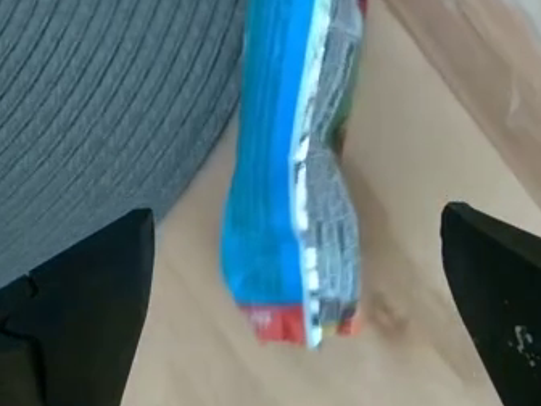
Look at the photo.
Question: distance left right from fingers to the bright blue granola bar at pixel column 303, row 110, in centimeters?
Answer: 0.3 to the right

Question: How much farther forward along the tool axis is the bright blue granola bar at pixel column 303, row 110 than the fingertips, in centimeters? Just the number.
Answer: 1.8

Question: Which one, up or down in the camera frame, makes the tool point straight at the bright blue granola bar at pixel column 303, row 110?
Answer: up

